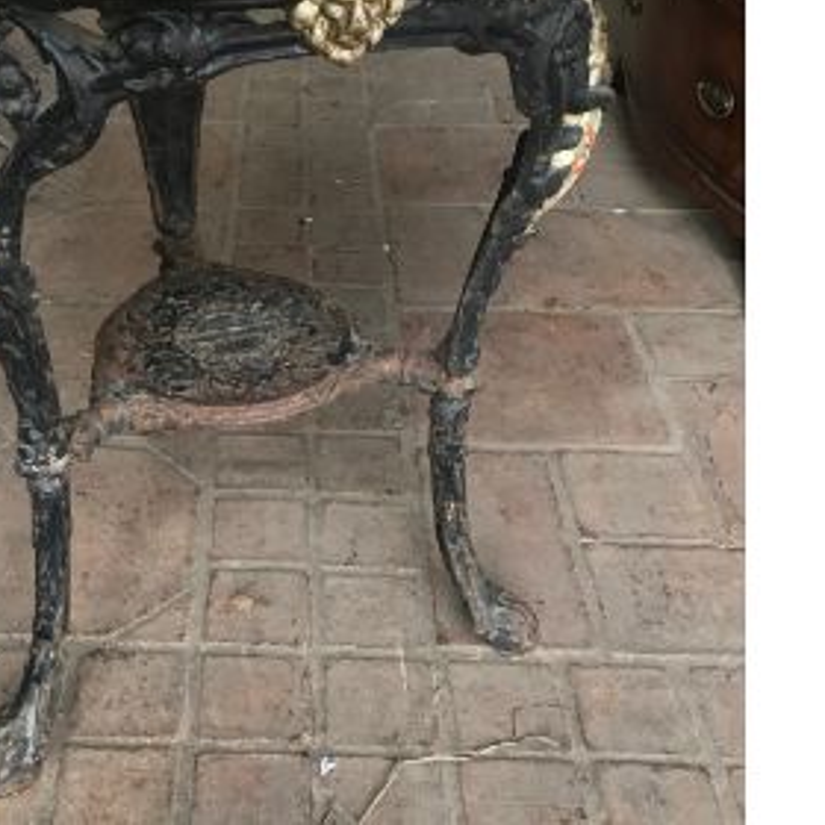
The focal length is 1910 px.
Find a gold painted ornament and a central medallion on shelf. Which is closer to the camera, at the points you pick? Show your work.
Gold painted ornament: at (346, 16), depth ≈ 114.1 cm
Central medallion on shelf: at (222, 340), depth ≈ 158.6 cm
Comparison: 114.1 < 158.6
Closer to the camera: gold painted ornament
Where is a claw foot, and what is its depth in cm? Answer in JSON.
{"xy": [13, 743], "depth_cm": 144.1}
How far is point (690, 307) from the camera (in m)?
1.964
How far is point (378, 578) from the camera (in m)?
1.603
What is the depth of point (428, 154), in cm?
227.7
